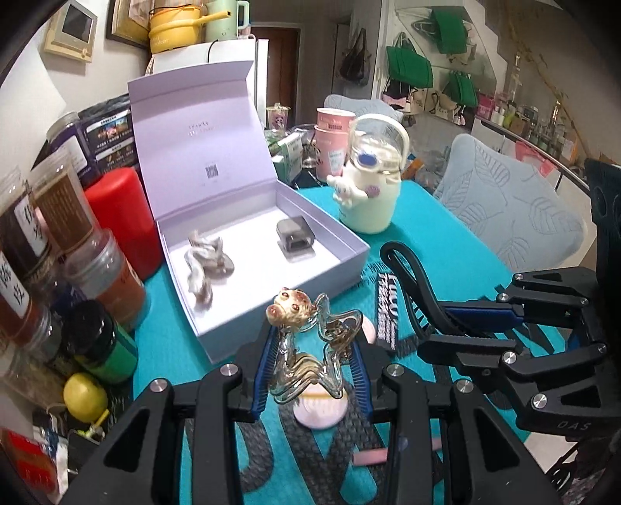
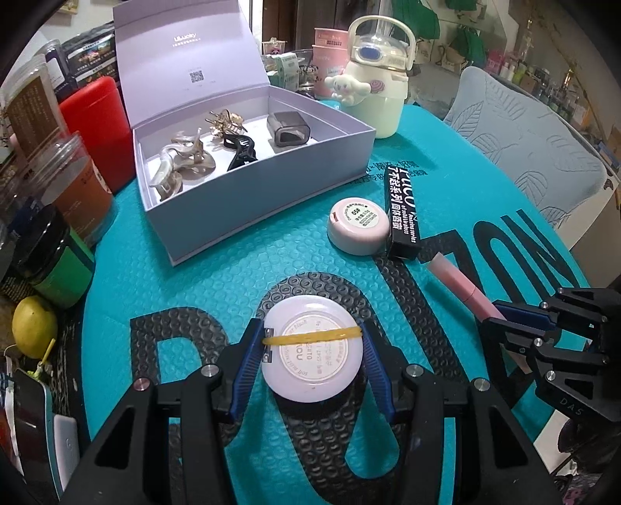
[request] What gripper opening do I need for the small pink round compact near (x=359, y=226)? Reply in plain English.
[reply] To grasp the small pink round compact near (x=359, y=226), the gripper must open about 0.05 m.
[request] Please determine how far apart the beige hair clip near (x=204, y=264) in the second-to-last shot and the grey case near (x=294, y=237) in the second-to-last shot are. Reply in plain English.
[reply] The direct distance between the beige hair clip near (x=204, y=264) in the second-to-last shot and the grey case near (x=294, y=237) in the second-to-last shot works out to 0.13 m.
